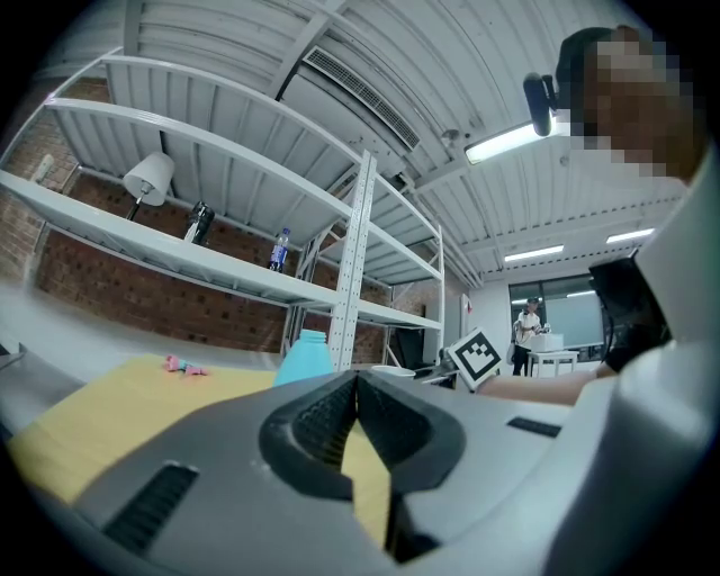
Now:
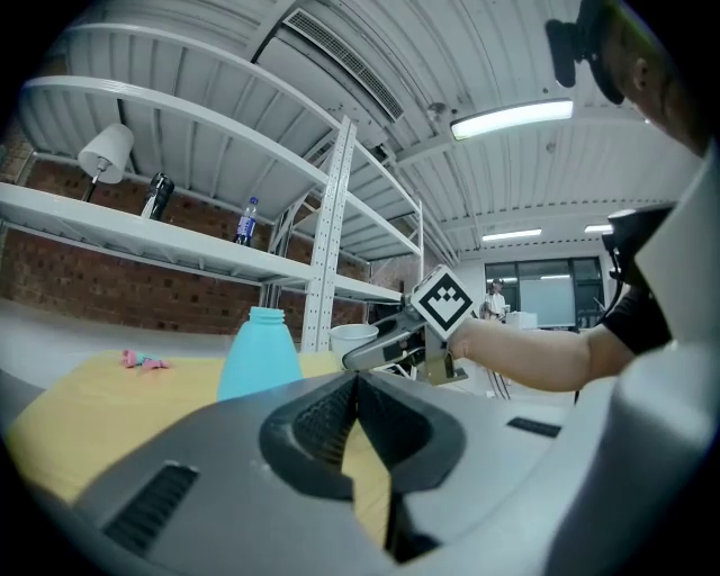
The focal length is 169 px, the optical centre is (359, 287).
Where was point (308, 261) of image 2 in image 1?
[334, 286]
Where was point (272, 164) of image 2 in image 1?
[302, 199]
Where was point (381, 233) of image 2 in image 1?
[402, 259]
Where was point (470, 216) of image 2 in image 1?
[491, 237]
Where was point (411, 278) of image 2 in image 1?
[433, 302]
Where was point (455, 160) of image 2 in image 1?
[471, 183]
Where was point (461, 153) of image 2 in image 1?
[478, 176]
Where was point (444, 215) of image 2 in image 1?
[465, 237]
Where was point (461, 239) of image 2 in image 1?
[483, 260]
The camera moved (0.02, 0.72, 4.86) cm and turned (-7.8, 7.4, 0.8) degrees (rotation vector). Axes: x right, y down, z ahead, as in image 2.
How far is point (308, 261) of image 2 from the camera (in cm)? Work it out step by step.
Same point in image 1: (334, 286)
Lens distortion: small
With the camera's turn undone = (334, 286) rotated by (7.8, -7.4, -0.8) degrees = (311, 263)
Shift in x = 311 − 308 = 3 px, too small to triangulate
Depth ≈ 134.3 cm
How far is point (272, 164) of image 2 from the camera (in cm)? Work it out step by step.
Same point in image 1: (302, 199)
Lens distortion: too large to triangulate
Depth ≈ 57.4 cm
